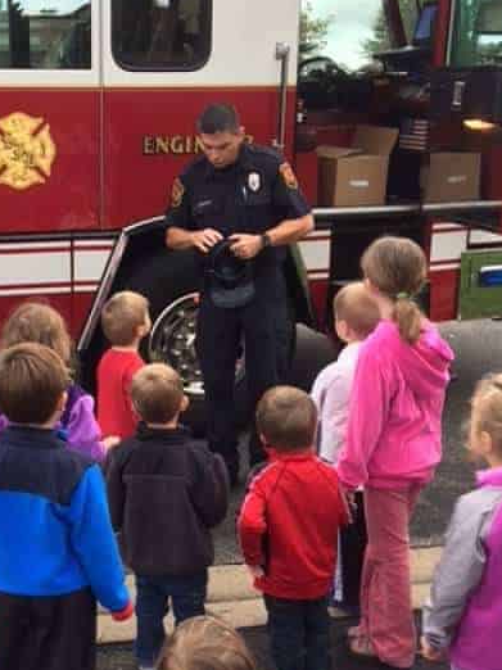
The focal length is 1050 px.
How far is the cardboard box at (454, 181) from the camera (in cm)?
607.4
